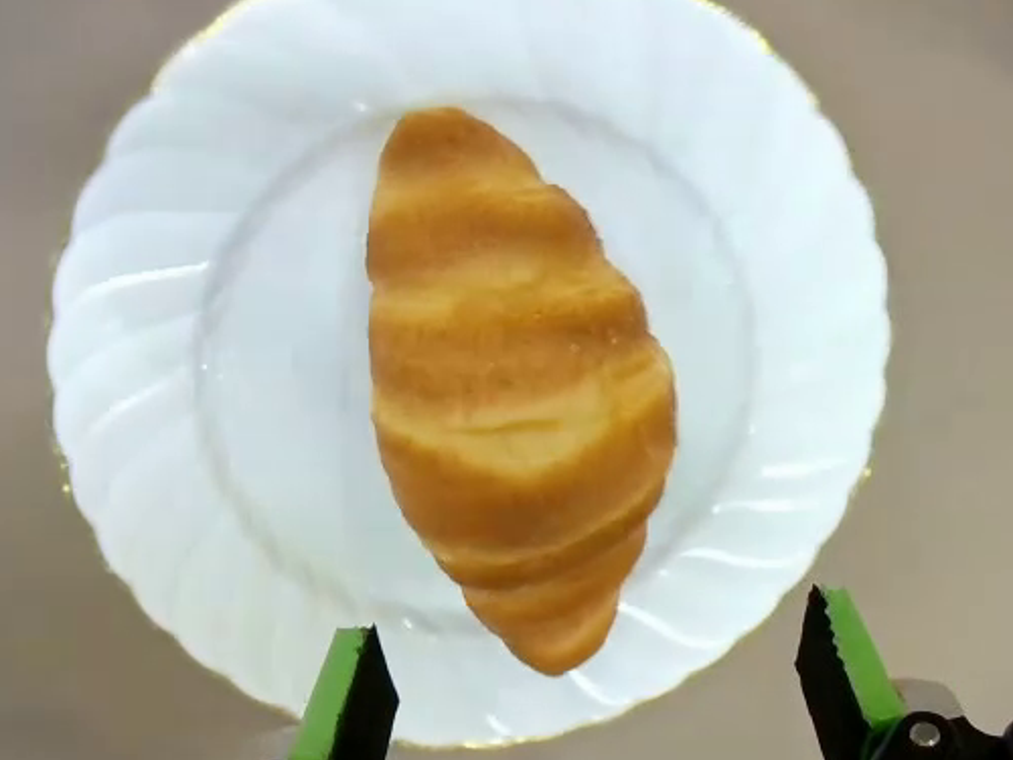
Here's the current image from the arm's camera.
In the photo, is the bread further right or further left than the plate near (209, 345)? Return JSON.
Answer: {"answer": "right"}
Does the bread come in narrower than 0.04 metres? Return JSON.
Answer: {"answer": false}
